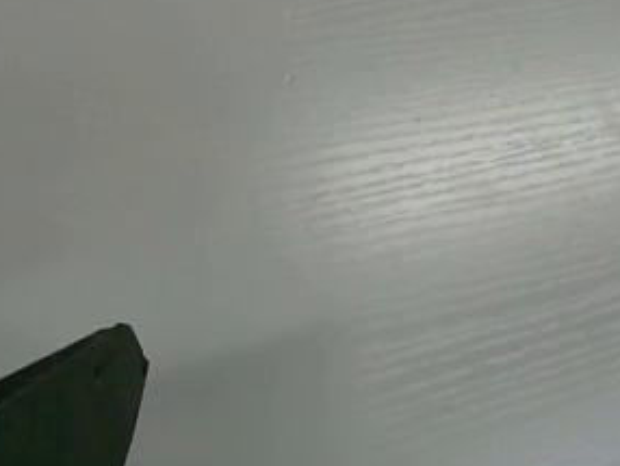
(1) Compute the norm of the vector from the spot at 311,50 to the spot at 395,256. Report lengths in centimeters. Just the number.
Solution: 7.3
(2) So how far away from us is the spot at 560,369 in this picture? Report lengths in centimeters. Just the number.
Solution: 29.2
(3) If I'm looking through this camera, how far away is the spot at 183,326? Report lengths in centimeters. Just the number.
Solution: 27.3
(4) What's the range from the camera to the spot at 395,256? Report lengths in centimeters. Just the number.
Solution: 28.3
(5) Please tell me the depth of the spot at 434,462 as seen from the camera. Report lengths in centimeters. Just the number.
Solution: 28.5
